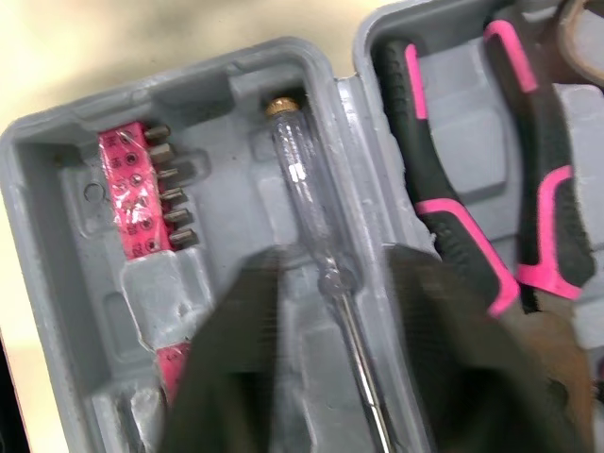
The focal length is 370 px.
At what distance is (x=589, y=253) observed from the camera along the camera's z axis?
4.70 inches

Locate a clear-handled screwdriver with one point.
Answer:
(303, 179)

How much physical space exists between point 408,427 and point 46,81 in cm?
18.4

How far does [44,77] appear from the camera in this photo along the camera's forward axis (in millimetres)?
142

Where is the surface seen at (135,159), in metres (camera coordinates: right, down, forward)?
(-0.058, -0.024, 0.129)

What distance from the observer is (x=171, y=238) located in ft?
0.42

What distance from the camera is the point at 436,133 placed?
5.01 inches

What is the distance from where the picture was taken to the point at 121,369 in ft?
0.43

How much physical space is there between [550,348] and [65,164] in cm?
18.2

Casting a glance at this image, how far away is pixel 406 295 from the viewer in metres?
0.08

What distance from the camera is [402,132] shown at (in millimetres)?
125

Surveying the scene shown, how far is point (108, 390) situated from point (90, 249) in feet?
0.17

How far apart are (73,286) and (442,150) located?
0.460ft

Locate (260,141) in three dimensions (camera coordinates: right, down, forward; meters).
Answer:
(-0.015, -0.031, 0.133)

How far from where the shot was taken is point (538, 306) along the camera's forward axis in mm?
119
